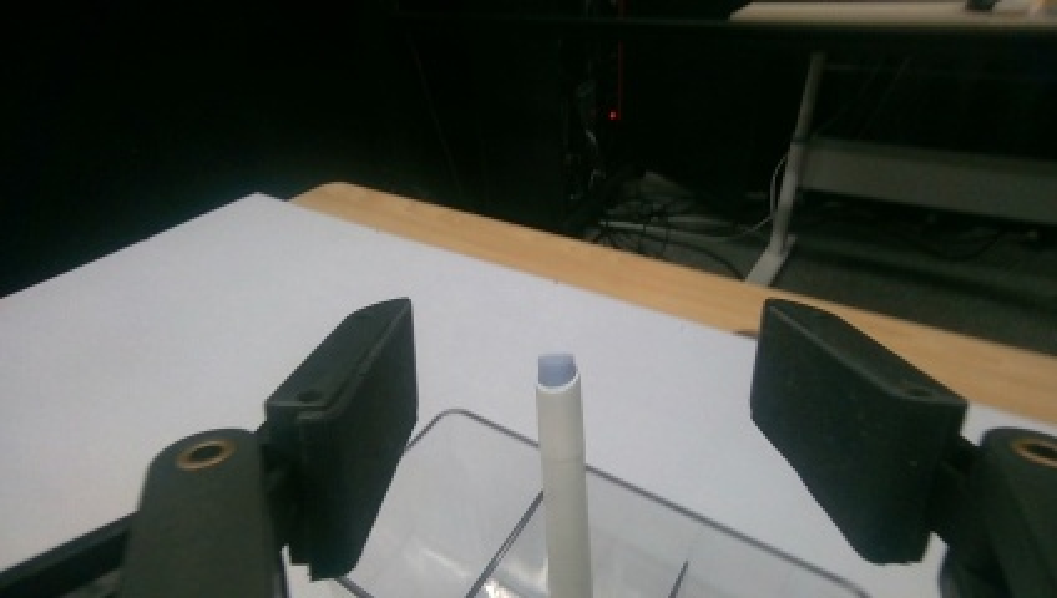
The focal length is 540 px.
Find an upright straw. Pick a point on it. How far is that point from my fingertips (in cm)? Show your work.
Where the fingertips would meet: at (570, 330), depth ≈ 11.2 cm
Upright straw: at (564, 497), depth ≈ 15.1 cm
Forward = object depth - fingertip depth = 15.1 - 11.2 = 3.9 cm
Right of the fingertips ≈ 0.1 cm
Down from the fingertips ≈ 4.9 cm
Distance = √(forward² + right² + down²) = √(3.9² + 0.1² + 4.9²) = 6.3 cm
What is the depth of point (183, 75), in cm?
95.7
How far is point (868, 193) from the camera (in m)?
1.470
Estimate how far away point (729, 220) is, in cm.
199.3
